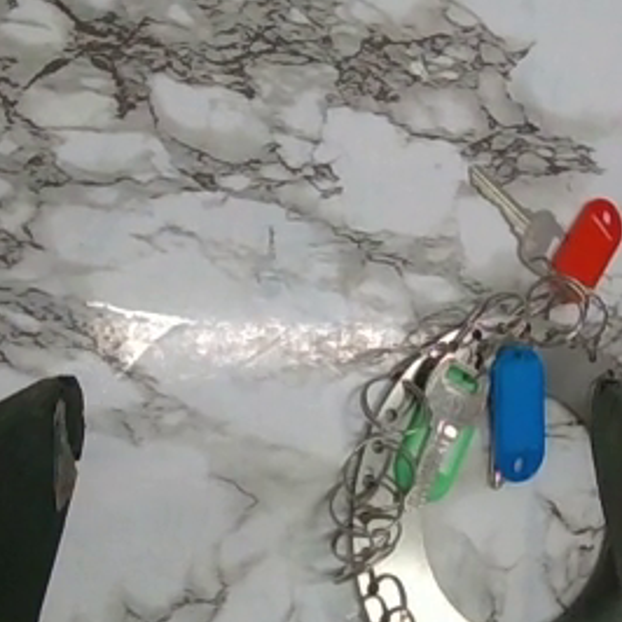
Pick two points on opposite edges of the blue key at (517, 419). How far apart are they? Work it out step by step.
Physical span ≈ 4.8 cm
Endpoints: (515, 346), (520, 480)
Span in the image = sqrt((520 - 515)^2 + (480 - 346)^2) = 134 px
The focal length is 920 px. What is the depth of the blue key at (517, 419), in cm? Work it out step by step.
Depth = focal length * physical span / span in the image = 920 * 4.8 / 134 = 33.0 cm
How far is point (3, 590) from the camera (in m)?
0.120
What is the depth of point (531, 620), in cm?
32.9
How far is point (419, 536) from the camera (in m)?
0.306
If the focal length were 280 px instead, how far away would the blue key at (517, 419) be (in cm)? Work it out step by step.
Depth = focal length * physical span / span in the image = 280 * 4.8 / 134 = 10.0 cm
